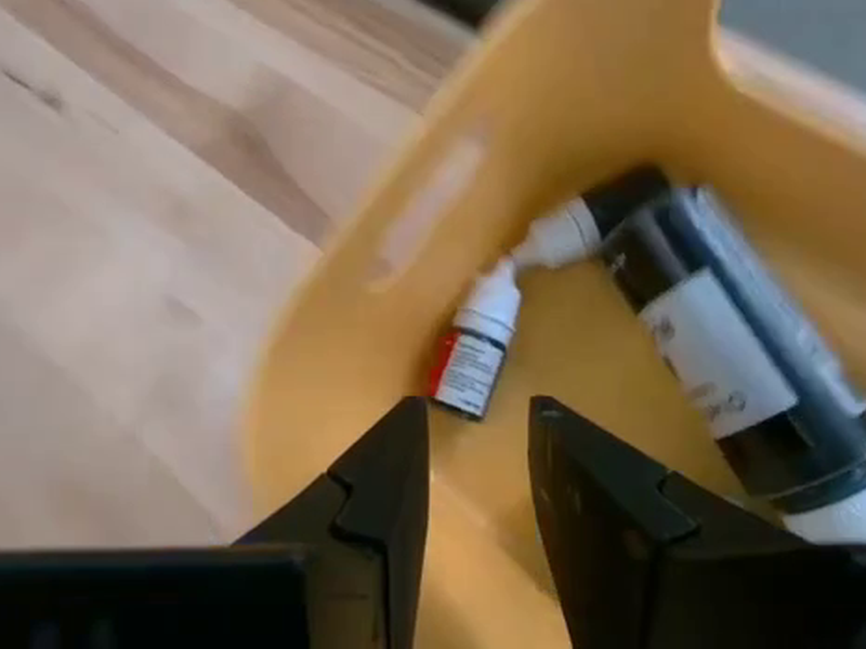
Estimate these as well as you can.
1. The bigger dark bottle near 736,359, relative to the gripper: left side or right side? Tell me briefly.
Confirmed: right.
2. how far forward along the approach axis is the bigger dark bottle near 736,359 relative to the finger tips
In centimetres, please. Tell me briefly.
3.2 centimetres more.
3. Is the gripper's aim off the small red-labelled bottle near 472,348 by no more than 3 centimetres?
Yes
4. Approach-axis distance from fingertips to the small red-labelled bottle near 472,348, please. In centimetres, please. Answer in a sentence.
That'd be 5.7 centimetres.
